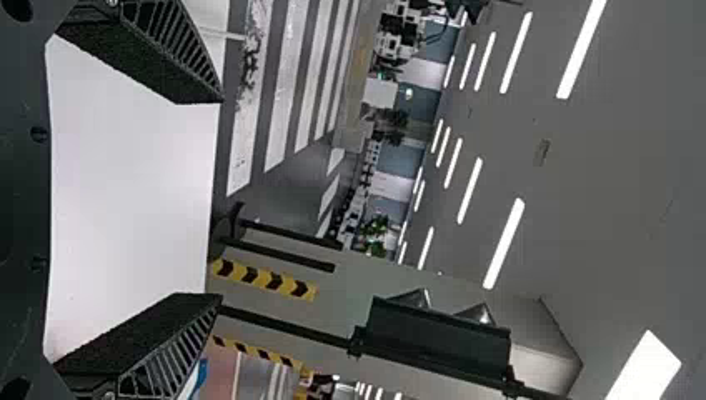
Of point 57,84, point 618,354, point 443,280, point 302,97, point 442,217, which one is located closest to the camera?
point 57,84

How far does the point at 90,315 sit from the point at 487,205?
214.53 inches

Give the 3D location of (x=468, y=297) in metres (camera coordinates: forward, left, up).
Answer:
(3.003, -0.962, -0.827)

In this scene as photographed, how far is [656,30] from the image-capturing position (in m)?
2.546

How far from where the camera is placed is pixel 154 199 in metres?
0.522

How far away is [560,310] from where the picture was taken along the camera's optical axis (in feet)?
9.340

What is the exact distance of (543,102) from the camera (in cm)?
422.6

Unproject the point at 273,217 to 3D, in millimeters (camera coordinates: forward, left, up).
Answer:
(4064, 890, -216)

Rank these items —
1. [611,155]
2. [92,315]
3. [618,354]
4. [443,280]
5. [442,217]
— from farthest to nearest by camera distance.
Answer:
1. [442,217]
2. [443,280]
3. [611,155]
4. [618,354]
5. [92,315]

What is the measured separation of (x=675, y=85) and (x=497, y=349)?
2.002 m

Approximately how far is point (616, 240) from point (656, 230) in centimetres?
32.9

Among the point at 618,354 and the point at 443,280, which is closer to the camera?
the point at 618,354

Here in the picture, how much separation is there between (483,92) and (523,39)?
1.825 m

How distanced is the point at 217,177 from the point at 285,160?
1.561 metres

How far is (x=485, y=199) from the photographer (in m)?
5.519

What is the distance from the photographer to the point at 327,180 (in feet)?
23.990

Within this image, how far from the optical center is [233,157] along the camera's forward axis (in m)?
2.577

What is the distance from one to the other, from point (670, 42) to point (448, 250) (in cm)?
497.7

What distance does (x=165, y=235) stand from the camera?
574 mm

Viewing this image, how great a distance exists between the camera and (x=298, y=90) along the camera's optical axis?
377.0 cm

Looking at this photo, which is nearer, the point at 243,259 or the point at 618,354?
the point at 618,354

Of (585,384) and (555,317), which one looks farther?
(555,317)

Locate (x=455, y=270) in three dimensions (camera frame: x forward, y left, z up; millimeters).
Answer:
(6116, -1732, -1230)
